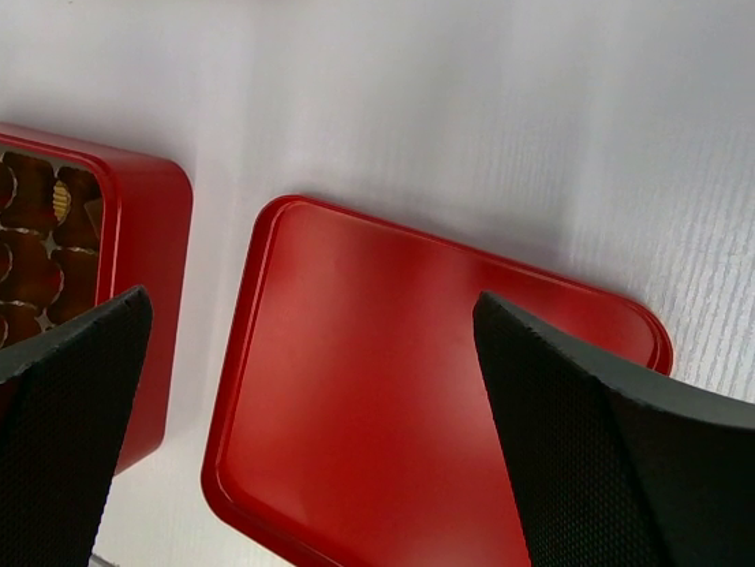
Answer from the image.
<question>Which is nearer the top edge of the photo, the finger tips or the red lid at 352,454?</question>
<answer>the finger tips</answer>
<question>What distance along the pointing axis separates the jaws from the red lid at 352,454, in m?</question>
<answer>0.006 m</answer>
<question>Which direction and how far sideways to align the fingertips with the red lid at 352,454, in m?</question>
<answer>right 0.019 m</answer>
